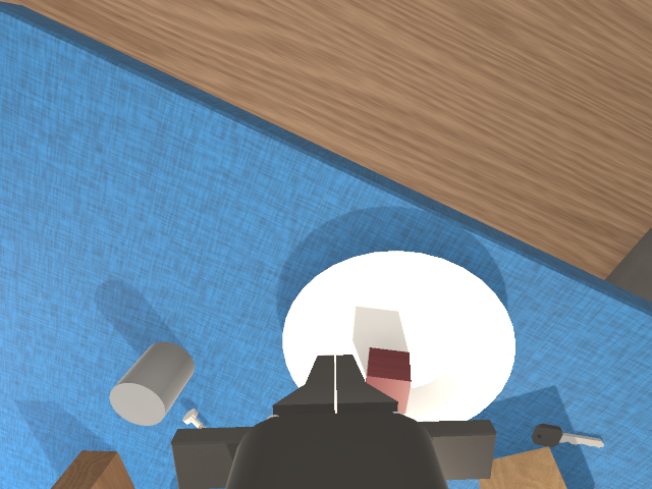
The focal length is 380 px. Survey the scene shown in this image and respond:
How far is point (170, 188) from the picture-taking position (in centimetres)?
25.1

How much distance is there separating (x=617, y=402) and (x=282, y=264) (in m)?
0.26

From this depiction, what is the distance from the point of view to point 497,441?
298 mm

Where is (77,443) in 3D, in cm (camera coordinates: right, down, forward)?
(-23.5, 18.9, 37.6)

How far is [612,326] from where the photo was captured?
24.2cm

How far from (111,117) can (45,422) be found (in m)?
0.30

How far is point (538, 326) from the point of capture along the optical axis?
9.85 inches

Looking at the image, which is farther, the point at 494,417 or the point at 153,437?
the point at 153,437

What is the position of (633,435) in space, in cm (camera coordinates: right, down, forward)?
(23.2, 14.4, 27.5)

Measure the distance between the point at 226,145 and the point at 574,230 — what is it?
2.995 ft

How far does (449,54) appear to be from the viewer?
77.0 centimetres

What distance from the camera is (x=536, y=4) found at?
711 mm

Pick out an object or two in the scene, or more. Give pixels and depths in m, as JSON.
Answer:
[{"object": "key", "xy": [557, 436], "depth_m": 0.282}, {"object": "bolt", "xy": [193, 418], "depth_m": 0.324}, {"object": "cube", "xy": [390, 374], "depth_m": 0.250}, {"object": "plate", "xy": [411, 320], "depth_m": 0.259}, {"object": "cylinder", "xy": [153, 384], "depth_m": 0.270}]

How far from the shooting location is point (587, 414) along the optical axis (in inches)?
10.78

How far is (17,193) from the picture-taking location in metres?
0.27

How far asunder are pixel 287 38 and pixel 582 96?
2.050 feet
